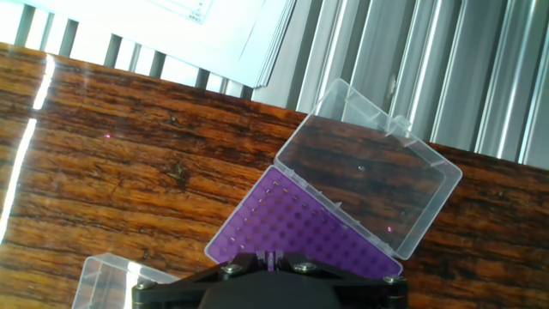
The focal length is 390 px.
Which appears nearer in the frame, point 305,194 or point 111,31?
point 305,194

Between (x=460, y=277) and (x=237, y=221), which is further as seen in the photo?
(x=460, y=277)

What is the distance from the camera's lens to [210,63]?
13.03 inches

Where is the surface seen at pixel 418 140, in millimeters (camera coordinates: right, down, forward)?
(115, -9, 316)

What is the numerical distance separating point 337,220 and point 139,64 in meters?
0.210

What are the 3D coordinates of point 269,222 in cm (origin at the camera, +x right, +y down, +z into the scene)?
(-0.5, 5.2, 28.3)

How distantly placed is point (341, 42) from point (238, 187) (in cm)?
15.3

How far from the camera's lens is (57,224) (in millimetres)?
326

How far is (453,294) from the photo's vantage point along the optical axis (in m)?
0.325

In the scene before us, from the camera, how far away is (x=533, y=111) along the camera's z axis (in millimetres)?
334

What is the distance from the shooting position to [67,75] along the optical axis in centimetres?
33.0

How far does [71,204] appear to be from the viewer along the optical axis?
0.326 meters

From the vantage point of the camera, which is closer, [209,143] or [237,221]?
[237,221]

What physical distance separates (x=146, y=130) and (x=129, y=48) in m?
0.072

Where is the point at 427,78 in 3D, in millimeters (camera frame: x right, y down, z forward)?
(130, -62, 335)

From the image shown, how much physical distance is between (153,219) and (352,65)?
8.39 inches

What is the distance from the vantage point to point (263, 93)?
33.3cm

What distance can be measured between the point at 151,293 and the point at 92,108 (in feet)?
0.847

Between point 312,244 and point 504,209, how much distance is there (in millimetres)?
174

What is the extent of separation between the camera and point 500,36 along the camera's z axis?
0.337m

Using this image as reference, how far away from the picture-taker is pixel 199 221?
1.072 ft
